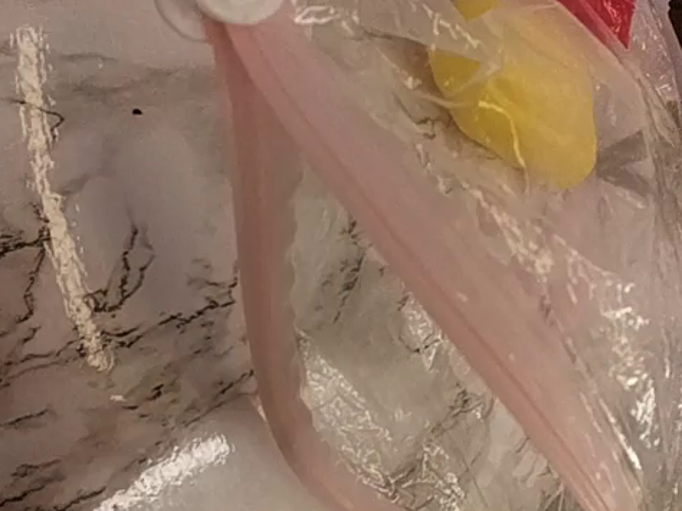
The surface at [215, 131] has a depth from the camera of 13.5 cm.
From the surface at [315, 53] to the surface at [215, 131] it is 4.6 cm.
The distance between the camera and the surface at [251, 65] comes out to 13.9 cm.
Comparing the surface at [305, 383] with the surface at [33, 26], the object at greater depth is the surface at [305, 383].
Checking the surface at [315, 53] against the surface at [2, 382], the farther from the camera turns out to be the surface at [315, 53].
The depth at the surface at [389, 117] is 16.9 cm.
